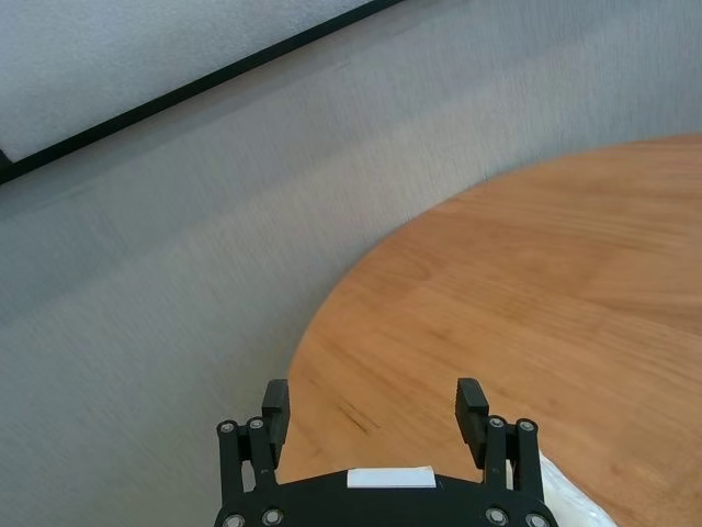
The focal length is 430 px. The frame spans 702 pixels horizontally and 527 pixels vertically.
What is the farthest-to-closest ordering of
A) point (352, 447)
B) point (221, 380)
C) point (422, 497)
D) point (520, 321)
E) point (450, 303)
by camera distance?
1. point (221, 380)
2. point (450, 303)
3. point (520, 321)
4. point (352, 447)
5. point (422, 497)

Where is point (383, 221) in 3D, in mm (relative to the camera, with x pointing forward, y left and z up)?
(553, -48, 60)

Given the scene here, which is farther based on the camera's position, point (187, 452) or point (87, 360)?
point (187, 452)

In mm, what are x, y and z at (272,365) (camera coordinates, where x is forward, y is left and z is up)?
(574, 98, -129)

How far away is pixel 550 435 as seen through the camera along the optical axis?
0.263 meters

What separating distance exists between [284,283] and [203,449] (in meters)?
0.261

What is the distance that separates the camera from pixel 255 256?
50.8 cm

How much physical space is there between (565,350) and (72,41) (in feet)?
1.534

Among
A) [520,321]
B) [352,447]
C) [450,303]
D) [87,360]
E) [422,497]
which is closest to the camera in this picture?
[422,497]

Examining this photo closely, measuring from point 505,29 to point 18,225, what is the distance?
0.569 meters

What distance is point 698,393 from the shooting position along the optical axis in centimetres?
25.1

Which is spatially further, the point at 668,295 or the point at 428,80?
the point at 428,80

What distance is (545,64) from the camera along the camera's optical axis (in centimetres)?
54.9

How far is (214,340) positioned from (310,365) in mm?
181

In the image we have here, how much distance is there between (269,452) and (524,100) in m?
0.571

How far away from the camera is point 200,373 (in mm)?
538

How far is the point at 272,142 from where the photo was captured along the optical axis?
1.528ft

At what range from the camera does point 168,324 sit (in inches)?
19.66

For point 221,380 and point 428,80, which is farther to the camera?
point 221,380

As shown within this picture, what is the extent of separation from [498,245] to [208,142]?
0.318m

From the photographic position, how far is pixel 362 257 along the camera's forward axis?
1.842ft

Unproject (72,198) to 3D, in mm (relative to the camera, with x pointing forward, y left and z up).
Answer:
(414, 265, 68)

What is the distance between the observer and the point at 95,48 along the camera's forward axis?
0.368 meters
